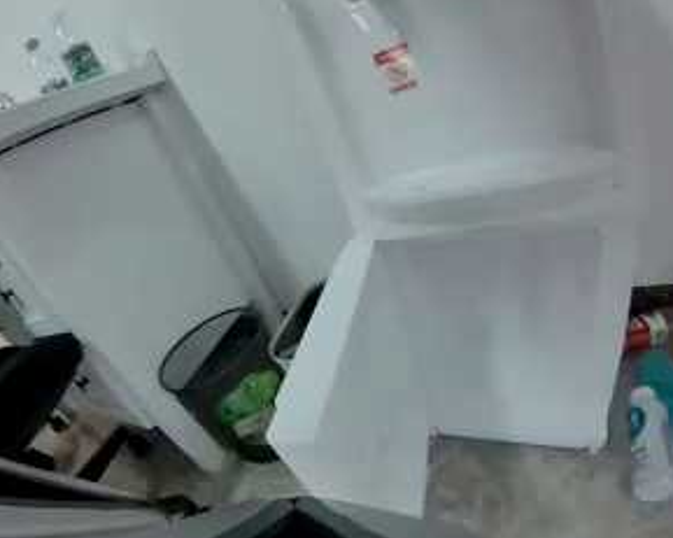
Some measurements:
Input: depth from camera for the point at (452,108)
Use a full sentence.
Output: The point at (452,108) sits 318 mm from the camera.
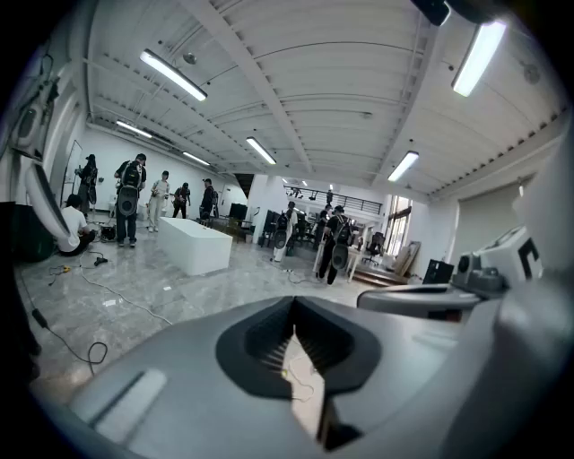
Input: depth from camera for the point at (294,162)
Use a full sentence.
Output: The point at (294,162) sits 3312 mm from the camera.
